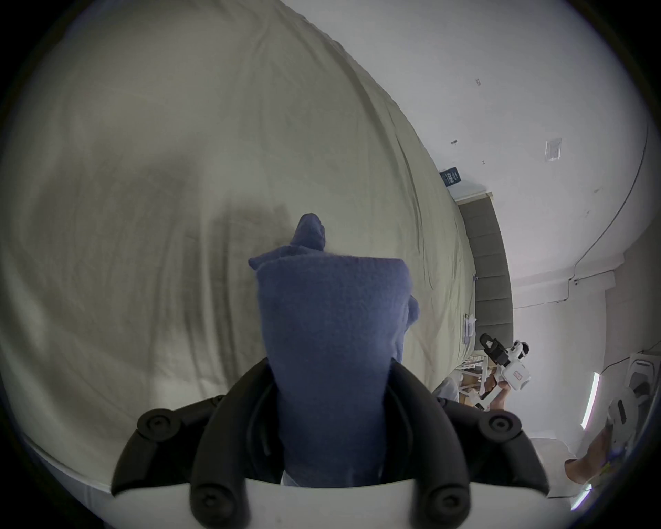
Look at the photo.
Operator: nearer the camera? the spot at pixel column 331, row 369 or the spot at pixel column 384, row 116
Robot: the spot at pixel column 331, row 369
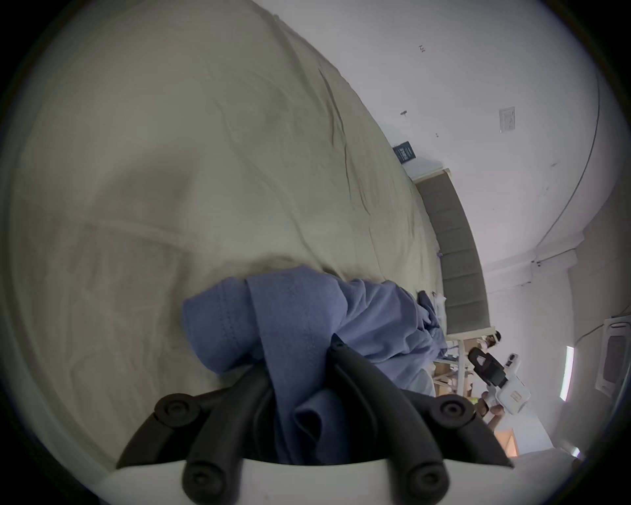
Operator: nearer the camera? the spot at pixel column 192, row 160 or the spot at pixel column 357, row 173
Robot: the spot at pixel column 192, row 160
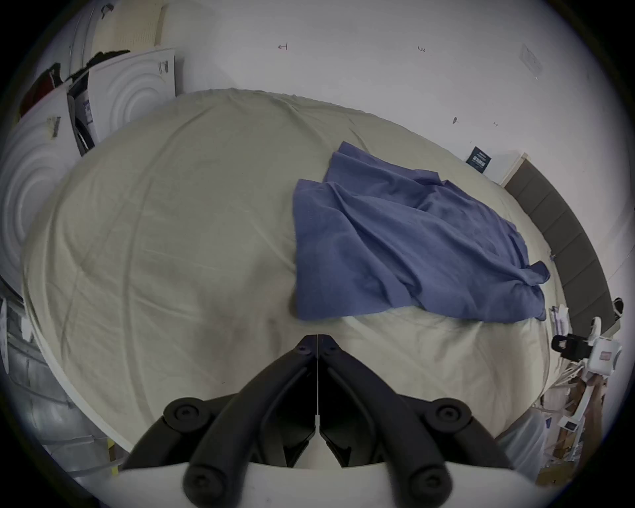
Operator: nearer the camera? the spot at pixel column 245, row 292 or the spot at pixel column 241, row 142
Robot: the spot at pixel column 245, row 292
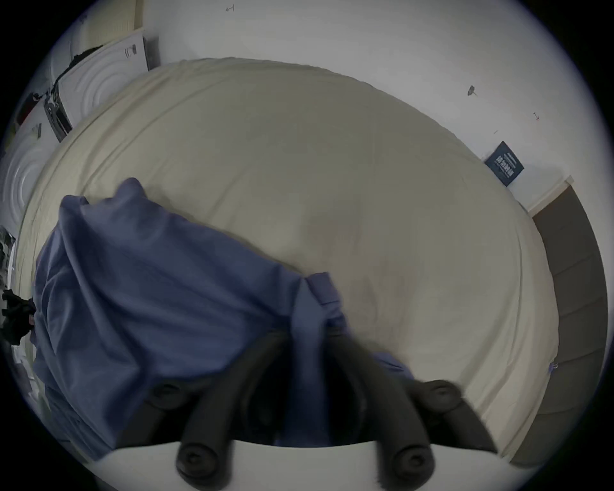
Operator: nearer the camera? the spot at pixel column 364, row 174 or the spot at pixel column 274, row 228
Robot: the spot at pixel column 274, row 228
